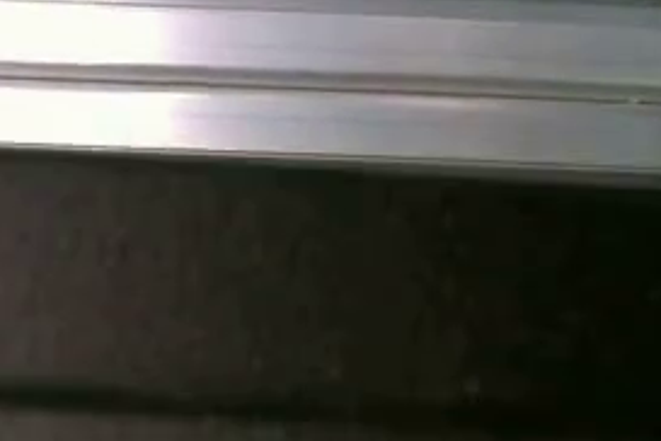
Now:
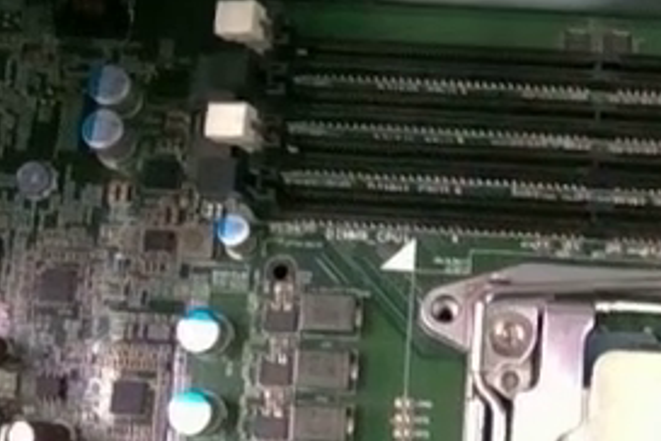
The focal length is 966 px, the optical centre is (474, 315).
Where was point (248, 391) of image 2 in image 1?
out of view
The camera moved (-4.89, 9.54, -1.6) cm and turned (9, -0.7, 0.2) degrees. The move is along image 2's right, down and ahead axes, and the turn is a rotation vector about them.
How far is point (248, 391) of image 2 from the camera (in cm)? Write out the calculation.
In image 1: out of view, so can't triangulate
Estimated depth ≈ 18.0 cm
